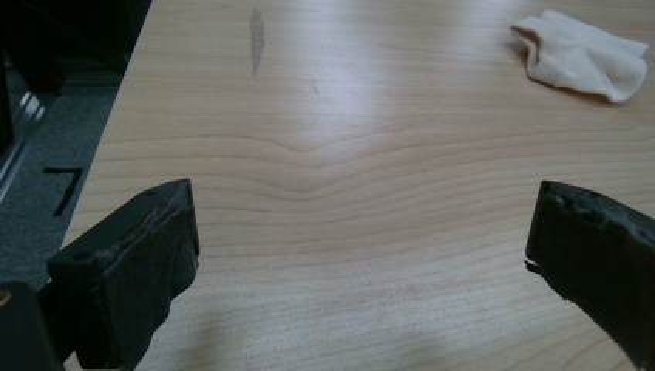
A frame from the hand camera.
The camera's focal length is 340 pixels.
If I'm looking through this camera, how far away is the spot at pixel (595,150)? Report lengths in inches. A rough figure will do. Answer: About 8 in.
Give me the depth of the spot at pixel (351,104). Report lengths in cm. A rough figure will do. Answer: About 19 cm.
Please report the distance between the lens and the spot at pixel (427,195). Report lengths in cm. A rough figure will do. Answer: About 15 cm.
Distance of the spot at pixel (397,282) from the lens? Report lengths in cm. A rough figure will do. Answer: About 13 cm.
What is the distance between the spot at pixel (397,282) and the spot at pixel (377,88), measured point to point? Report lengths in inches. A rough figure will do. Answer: About 5 in.
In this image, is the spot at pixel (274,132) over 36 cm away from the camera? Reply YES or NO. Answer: NO.
